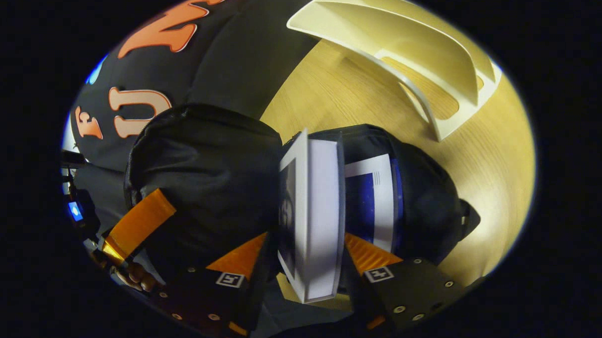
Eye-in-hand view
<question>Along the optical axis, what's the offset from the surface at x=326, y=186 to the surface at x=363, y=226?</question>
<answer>~0.077 m</answer>
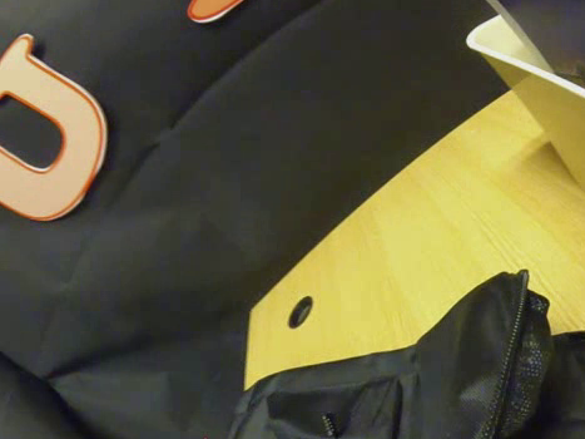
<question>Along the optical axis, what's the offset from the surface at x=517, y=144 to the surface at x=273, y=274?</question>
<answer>~0.293 m</answer>
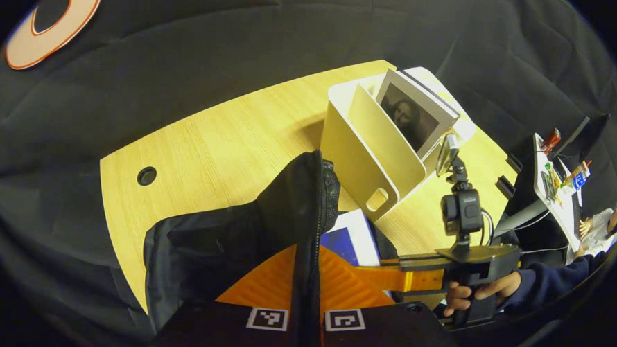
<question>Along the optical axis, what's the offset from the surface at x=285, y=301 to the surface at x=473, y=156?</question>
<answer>~0.514 m</answer>
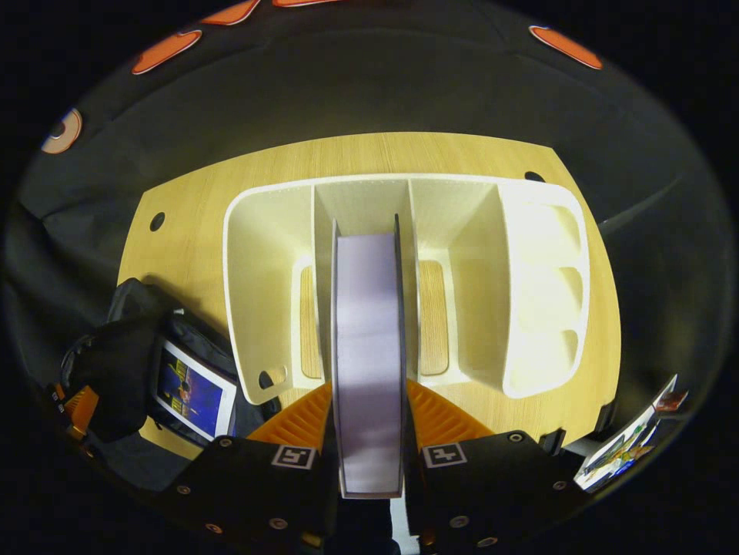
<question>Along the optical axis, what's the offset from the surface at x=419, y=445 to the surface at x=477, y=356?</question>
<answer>~0.181 m</answer>
